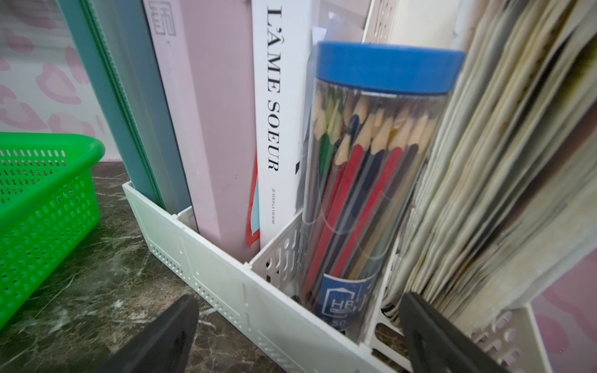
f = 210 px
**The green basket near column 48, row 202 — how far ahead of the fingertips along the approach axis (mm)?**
103 millimeters ahead.

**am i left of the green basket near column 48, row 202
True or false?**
False.

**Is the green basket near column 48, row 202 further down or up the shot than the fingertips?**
The green basket near column 48, row 202 is further up in the shot.

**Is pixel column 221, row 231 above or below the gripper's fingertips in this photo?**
In the photo, pixel column 221, row 231 is above the gripper's fingertips.

